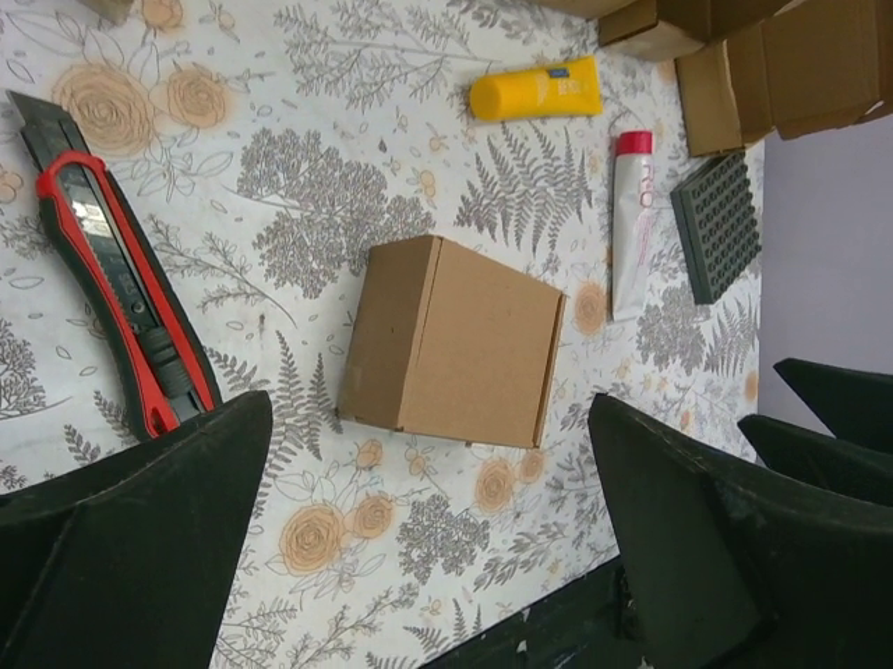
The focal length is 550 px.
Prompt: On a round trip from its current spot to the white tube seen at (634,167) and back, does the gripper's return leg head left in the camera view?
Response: yes

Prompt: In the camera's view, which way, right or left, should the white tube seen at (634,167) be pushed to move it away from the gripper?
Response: right

